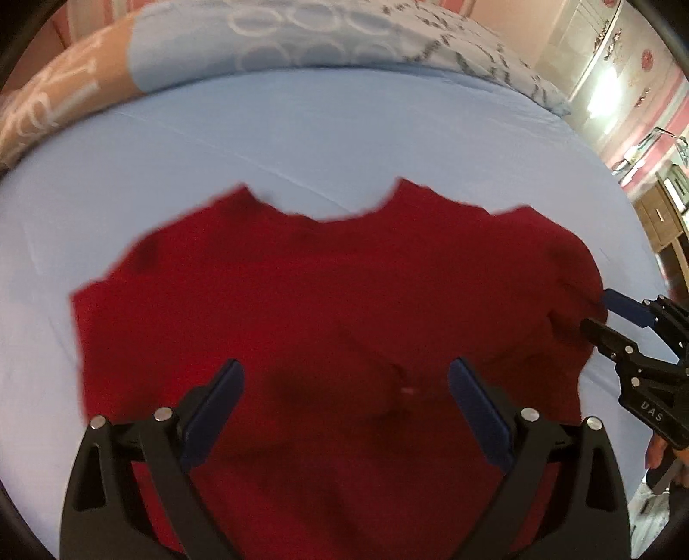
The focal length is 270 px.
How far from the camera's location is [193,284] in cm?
16.1

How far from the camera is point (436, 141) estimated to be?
0.29m

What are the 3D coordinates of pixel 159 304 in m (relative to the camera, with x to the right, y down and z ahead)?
(-0.128, 0.015, 0.152)

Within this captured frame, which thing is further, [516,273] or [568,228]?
[568,228]

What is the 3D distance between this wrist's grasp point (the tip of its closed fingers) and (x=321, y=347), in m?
0.03

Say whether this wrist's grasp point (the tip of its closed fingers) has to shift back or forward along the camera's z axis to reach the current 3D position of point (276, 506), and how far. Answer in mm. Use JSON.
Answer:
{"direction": "back", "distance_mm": 20}

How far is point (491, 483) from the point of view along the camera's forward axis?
0.13 metres

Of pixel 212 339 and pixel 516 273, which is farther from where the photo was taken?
pixel 516 273

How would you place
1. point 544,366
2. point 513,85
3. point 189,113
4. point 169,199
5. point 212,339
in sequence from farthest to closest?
point 513,85, point 189,113, point 169,199, point 544,366, point 212,339

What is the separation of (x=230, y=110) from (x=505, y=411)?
38.6 centimetres

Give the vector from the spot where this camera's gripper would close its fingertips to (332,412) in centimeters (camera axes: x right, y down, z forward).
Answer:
(-0.7, 4.0, 1.2)

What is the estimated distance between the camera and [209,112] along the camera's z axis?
26.3cm

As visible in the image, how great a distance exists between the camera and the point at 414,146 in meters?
0.28

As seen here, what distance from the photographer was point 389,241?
0.654 ft

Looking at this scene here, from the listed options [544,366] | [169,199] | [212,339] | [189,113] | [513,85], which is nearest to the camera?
[212,339]

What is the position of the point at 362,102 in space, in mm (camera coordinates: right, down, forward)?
(24, -252, 308)

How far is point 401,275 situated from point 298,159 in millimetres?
153

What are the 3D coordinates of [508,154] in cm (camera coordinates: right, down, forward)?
(25.7, -20.2, 32.4)

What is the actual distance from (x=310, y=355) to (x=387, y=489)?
99mm

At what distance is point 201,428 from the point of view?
0.07m

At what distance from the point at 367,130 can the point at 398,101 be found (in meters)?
0.12

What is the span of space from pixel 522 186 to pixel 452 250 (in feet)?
0.70

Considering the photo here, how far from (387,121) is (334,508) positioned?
38.9cm

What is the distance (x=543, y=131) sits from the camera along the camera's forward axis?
0.42 meters

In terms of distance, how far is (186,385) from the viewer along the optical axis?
133 mm

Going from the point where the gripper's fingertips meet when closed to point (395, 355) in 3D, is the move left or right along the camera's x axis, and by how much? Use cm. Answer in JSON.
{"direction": "right", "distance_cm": 3.3}
